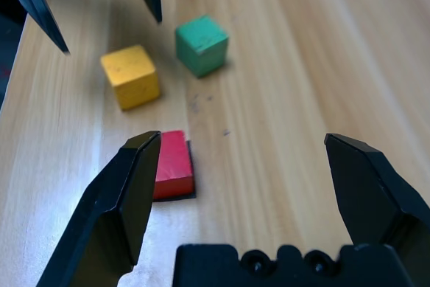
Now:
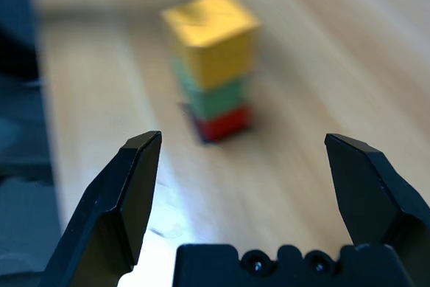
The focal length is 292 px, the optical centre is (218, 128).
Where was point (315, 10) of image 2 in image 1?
[312, 79]
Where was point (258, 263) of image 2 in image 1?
on the gripper
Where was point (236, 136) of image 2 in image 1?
[179, 198]
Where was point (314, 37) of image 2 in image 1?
[300, 110]
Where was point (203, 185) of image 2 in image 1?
hidden
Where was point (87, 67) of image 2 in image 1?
[61, 74]
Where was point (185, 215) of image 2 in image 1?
hidden
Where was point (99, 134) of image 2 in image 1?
[43, 154]
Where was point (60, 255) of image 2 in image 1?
on the gripper
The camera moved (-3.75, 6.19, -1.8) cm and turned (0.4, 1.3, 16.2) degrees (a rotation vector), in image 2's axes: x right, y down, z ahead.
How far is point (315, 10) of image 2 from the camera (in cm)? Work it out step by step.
Match in image 1: (312, 79)
Lens distortion: small
Without the rotation = (312, 79) rotated by (-0.4, -1.3, -16.2) degrees = (288, 58)
Disparity in y = 58 − 10 = 48 px
Pixels from centre = 58 − 128 = -70 px
Depth = (focal length × move down − pixels from centre × move ahead) ÷ disparity = (292 × 6.19 − (-70) × (-1.8)) ÷ 48 = (1807.48 − 126) ÷ 48 = 1681.48 ÷ 48 = 35.0 cm
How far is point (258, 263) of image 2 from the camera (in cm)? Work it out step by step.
Match in image 1: it moves with the camera, so can't triangulate
Depth by eye ≈ 6.4 cm
